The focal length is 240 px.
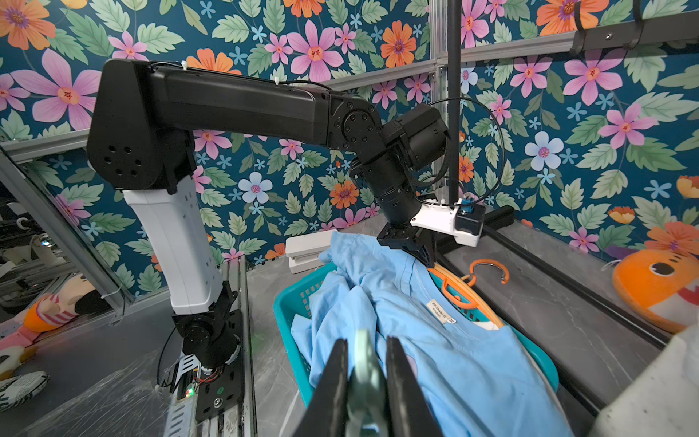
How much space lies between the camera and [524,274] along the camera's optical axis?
0.523m

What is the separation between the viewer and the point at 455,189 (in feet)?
1.735

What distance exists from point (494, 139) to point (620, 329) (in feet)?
1.543

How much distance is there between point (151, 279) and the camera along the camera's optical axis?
66.0cm

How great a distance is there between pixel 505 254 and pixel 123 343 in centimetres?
89.2

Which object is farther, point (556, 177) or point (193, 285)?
point (556, 177)

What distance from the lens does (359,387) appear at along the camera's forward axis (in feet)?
0.242

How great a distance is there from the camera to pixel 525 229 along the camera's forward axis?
63.4 centimetres

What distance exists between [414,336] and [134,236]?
703 millimetres

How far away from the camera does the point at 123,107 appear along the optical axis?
0.236 m

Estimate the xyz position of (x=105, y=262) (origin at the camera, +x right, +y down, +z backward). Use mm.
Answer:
(-629, 114, -601)

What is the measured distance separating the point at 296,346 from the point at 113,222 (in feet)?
1.856

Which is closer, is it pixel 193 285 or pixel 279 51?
pixel 193 285

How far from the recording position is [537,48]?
49.1 centimetres

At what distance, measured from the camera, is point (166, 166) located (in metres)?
0.277

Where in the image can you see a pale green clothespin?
(363, 363)

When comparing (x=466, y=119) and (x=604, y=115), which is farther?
(x=466, y=119)

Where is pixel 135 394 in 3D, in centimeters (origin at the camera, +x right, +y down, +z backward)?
(-41.1, 30.8, -44.6)
